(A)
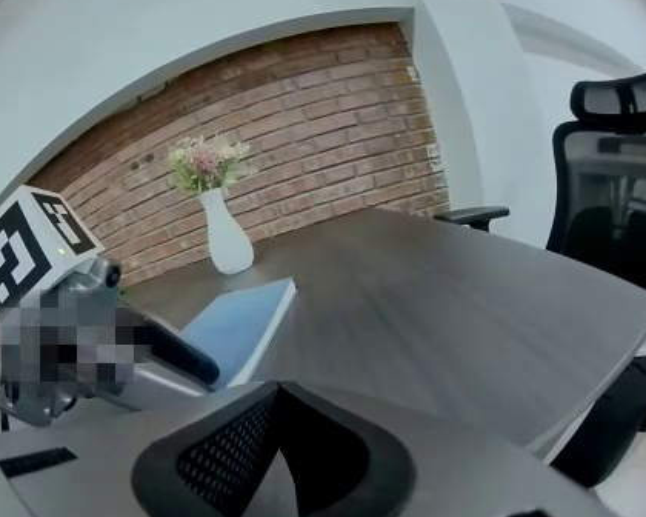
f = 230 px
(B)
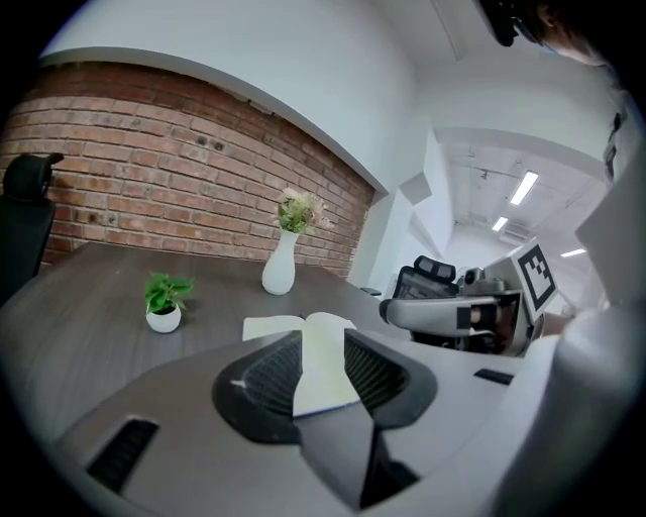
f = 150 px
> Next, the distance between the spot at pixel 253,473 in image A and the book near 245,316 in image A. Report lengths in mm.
231 millimeters
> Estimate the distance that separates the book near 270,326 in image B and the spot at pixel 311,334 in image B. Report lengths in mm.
Estimated: 92 millimeters.
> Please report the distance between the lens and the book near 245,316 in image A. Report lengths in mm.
290 millimeters.
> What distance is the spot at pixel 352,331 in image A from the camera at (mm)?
Roughly 228 millimeters from the viewpoint.
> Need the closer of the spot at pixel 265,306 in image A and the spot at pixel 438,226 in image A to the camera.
The spot at pixel 265,306 in image A, I think.
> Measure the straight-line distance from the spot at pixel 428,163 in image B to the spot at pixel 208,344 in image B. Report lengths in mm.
About 1530 millimeters, straight-line.
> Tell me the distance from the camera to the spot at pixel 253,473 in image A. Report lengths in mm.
Close to 72 millimeters.
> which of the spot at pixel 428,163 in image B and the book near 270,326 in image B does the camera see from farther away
My answer is the spot at pixel 428,163 in image B.
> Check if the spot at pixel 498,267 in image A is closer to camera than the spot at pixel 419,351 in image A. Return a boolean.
false
